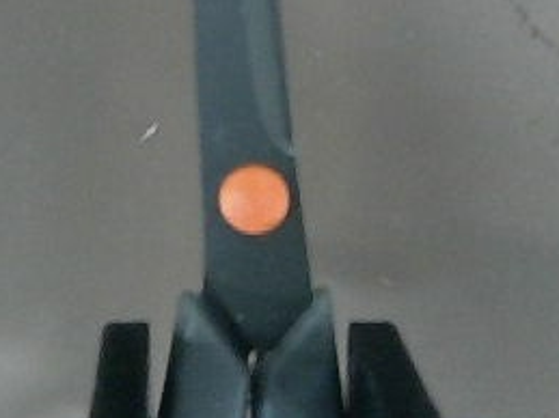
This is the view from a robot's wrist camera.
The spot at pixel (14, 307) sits 0.191 m from the camera.
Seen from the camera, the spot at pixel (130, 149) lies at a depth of 0.185 m.
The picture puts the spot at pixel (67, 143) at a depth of 0.184 m.
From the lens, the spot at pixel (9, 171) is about 0.184 m away.
